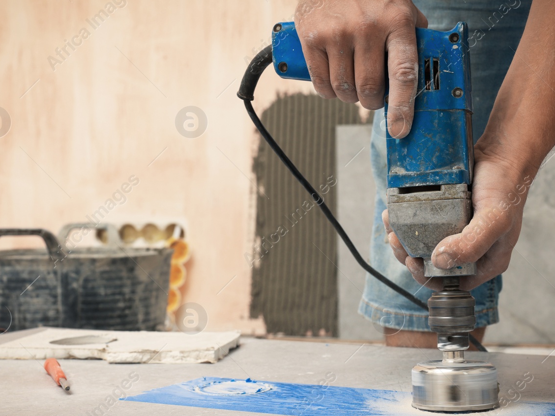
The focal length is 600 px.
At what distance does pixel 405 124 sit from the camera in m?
0.69

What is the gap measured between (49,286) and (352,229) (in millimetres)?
1414

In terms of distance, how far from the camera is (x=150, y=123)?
10.3 ft

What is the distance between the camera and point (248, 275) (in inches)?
113

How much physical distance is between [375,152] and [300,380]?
0.55 metres

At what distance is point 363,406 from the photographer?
2.26 ft

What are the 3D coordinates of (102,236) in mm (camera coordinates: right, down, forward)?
(-888, 148, 3074)

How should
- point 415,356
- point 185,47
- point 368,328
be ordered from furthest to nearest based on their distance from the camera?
point 185,47, point 368,328, point 415,356

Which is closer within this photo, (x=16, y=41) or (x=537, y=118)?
(x=537, y=118)

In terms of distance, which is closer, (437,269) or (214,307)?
(437,269)

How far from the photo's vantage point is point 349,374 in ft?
2.90

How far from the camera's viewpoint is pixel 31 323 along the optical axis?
1612mm

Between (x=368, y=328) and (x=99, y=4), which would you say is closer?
(x=368, y=328)

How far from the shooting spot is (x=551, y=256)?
2515 mm

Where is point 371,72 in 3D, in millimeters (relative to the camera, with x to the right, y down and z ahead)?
(110, -158, 703)

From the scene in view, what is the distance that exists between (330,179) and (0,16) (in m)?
2.09

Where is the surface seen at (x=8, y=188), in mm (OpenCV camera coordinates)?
(-1471, -107, 3322)

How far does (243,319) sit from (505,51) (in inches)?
77.8

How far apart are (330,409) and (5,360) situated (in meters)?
0.61

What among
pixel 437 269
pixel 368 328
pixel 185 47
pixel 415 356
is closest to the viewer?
pixel 437 269

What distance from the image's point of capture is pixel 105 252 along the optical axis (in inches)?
84.3

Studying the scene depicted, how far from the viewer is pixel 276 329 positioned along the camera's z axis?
2.80m

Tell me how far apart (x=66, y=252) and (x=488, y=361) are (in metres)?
1.27
